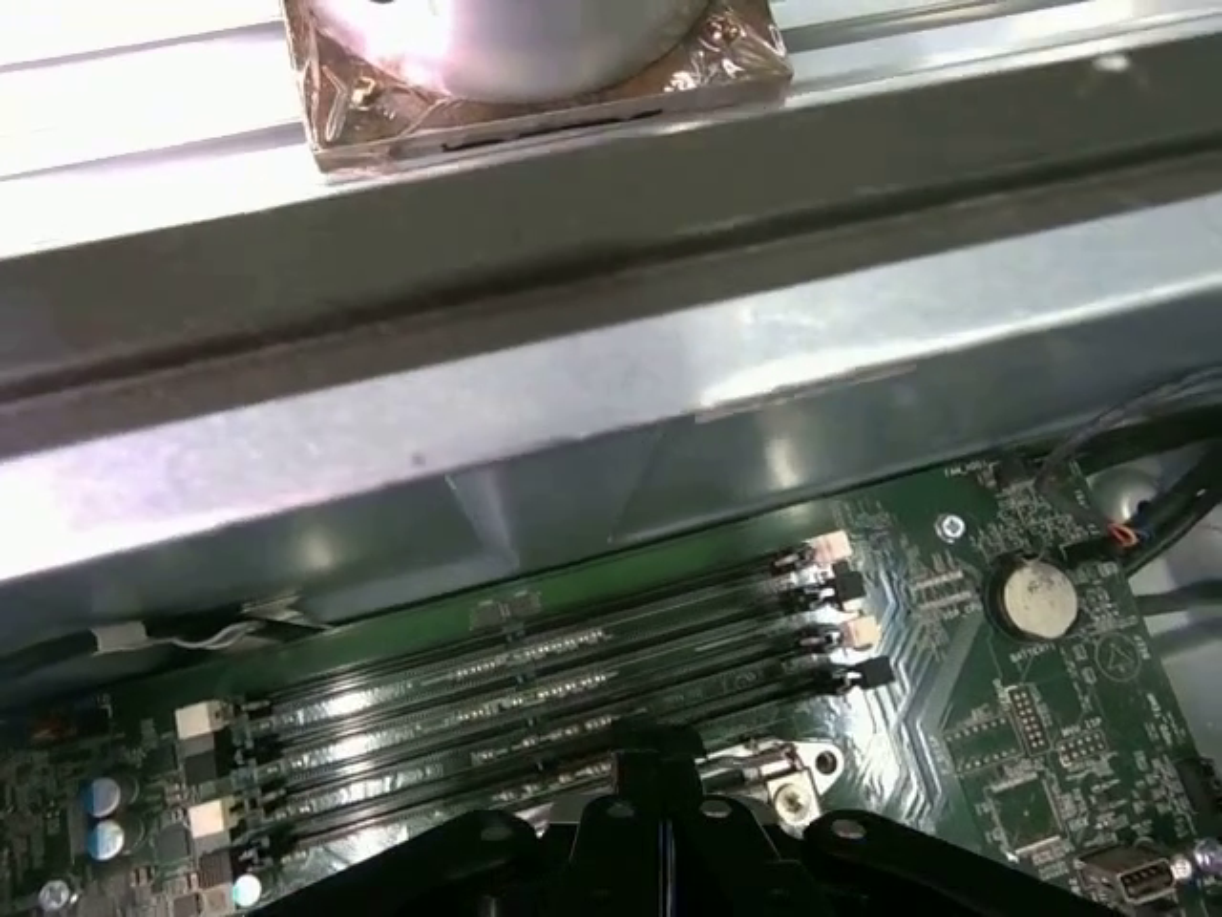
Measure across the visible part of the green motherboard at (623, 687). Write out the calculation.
Real size ≈ 27.2 cm
Endpoints: (108, 689), (1168, 685)
Size in pixels = √((1168 - 108)² + (689 - 685)²) = 1060 px
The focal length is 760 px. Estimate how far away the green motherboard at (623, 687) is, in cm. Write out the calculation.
Distance from the camera = focal length × real size / size in pixels = 760 × 27.2 / 1060 = 19.5 cm
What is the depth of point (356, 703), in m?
0.183
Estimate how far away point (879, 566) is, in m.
0.202
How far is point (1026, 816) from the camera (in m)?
0.190
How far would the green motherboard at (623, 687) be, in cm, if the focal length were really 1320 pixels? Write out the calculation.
Distance from the camera = focal length × real size / size in pixels = 1320 × 27.2 / 1060 = 33.9 cm
